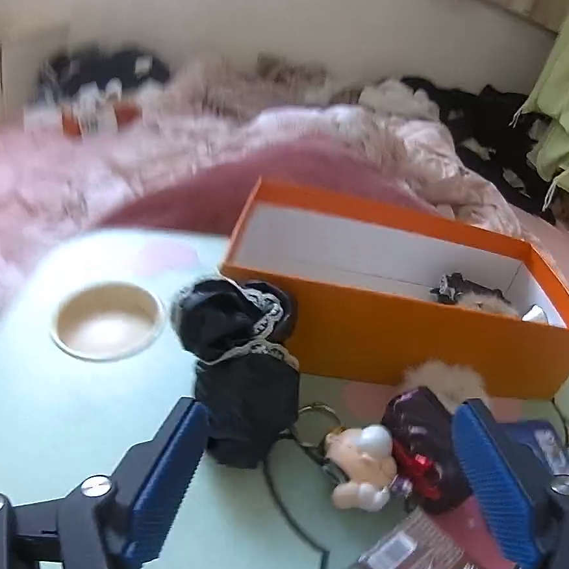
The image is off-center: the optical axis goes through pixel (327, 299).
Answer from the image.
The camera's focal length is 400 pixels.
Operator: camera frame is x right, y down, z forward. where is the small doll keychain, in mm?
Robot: [17, 75, 164]
